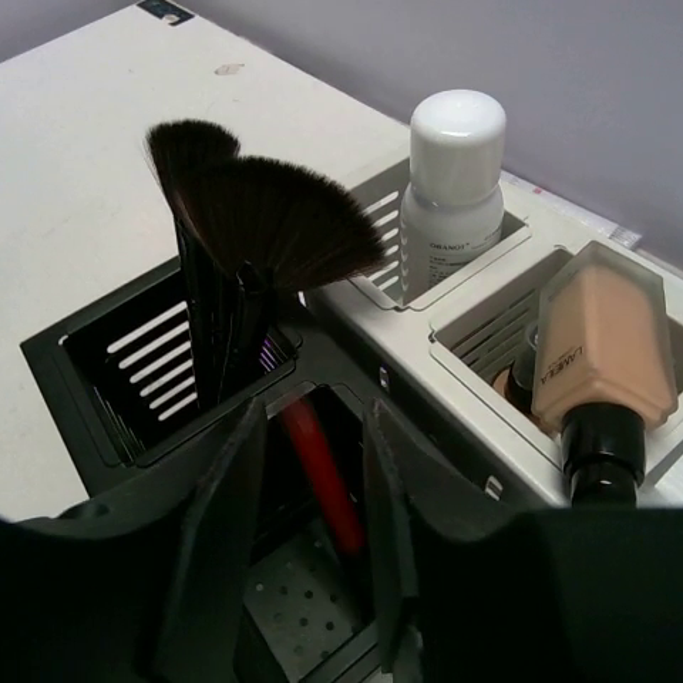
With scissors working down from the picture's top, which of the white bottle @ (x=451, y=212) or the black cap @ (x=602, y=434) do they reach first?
the white bottle
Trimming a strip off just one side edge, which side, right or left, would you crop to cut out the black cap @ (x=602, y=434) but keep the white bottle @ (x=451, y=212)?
right
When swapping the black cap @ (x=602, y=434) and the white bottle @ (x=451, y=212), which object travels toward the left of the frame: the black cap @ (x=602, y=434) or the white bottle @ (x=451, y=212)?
the black cap
